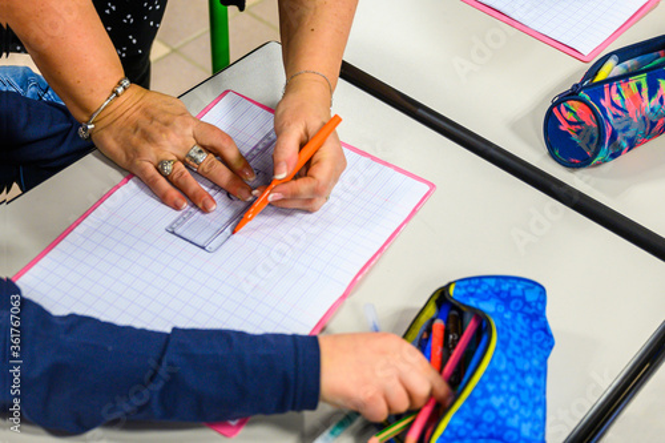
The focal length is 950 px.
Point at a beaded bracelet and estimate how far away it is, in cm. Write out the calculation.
Location: (113, 96)
Opposite edges: (80, 136), (127, 77)
Size in pixels = √((127 − 80)² + (136 − 77)²) = 75 px
Physical size ≈ 7.1 cm
Distance from the camera = focal length × physical size / size in pixels = 950 × 7.1 / 75 = 89.9 cm
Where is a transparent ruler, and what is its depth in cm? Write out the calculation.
Location: (226, 204)
Opposite edges: (189, 241), (275, 136)
Size in pixels = √((275 − 189)² + (241 − 136)²) = 136 px
Physical size ≈ 12.2 cm
Distance from the camera = focal length × physical size / size in pixels = 950 × 12.2 / 136 = 85.2 cm
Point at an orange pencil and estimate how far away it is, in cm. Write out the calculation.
Location: (298, 165)
Opposite edges: (233, 233), (339, 117)
Size in pixels = √((339 − 233)² + (233 − 117)²) = 157 px
Physical size ≈ 14.3 cm
Distance from the camera = focal length × physical size / size in pixels = 950 × 14.3 / 157 = 86.5 cm
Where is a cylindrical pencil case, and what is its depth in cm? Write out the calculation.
Location: (484, 362)
Opposite edges: (466, 442), (504, 277)
Size in pixels = √((504 − 466)² + (442 − 277)²) = 169 px
Physical size ≈ 12.9 cm
Distance from the camera = focal length × physical size / size in pixels = 950 × 12.9 / 169 = 72.5 cm
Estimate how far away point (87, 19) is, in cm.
89.8
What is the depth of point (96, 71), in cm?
90.2
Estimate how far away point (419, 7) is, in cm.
108.9
